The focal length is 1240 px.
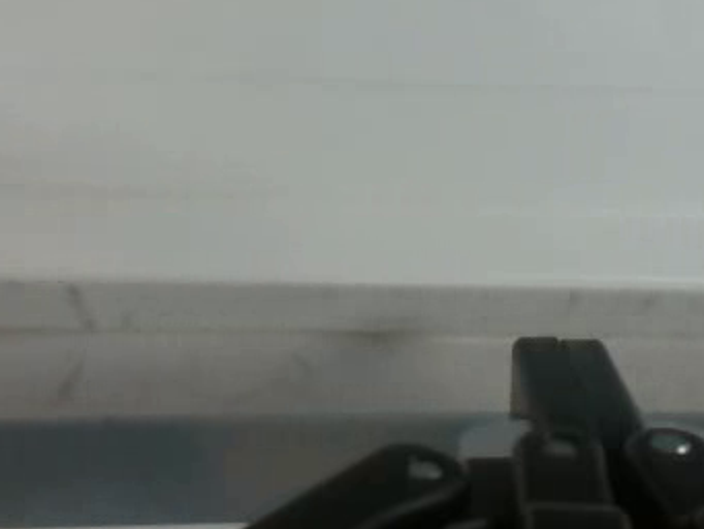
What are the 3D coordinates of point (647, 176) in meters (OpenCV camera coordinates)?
(0.064, -0.019, 0.269)

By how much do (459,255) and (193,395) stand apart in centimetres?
6.2

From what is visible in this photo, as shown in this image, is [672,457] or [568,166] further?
[568,166]

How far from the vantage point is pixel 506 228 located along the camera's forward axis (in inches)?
10.01

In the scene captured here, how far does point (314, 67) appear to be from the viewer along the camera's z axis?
0.271 m

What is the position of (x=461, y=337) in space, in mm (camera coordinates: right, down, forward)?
(22, 15, 257)

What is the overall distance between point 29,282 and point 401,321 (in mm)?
72

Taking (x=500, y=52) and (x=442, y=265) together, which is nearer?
(x=442, y=265)

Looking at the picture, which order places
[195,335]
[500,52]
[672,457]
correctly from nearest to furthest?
[672,457], [195,335], [500,52]

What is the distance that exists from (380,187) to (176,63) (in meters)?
0.052

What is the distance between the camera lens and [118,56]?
0.262 meters

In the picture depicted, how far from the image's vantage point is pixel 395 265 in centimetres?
24.4

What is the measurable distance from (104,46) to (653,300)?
0.414 ft

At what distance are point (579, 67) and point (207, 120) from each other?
8.8 centimetres

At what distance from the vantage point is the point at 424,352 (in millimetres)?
258

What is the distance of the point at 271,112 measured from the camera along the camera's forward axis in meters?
0.261

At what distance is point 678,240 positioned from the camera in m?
0.260

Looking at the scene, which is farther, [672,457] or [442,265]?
[442,265]

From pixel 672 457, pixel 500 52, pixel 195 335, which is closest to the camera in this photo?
pixel 672 457

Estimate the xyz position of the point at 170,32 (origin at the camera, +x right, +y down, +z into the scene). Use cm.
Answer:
(-3.9, -5.1, 26.9)

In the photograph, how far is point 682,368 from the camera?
27.4cm

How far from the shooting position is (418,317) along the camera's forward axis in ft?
0.821

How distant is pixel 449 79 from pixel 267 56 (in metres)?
0.041
